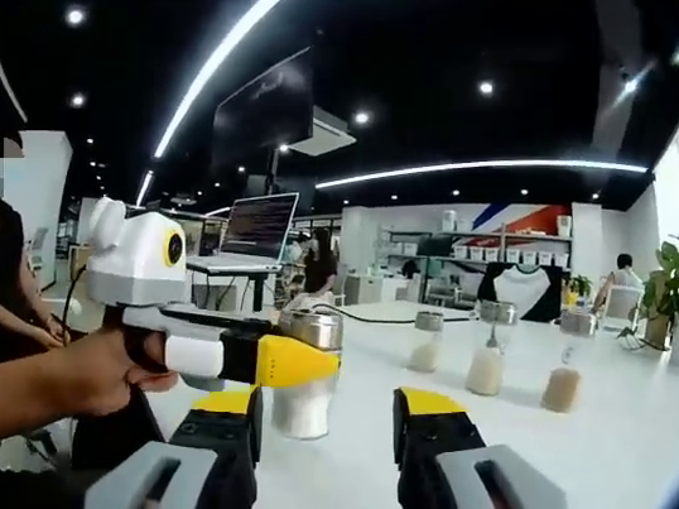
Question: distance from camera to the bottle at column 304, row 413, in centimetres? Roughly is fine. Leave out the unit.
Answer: 15

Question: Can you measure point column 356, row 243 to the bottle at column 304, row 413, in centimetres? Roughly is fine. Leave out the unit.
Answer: 589

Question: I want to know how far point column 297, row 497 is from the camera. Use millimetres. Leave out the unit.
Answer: 114

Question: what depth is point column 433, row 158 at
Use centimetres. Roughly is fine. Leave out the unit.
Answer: 422

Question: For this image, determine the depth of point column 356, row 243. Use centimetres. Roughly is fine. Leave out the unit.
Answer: 601

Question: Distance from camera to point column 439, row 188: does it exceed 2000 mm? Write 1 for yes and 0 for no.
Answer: 1

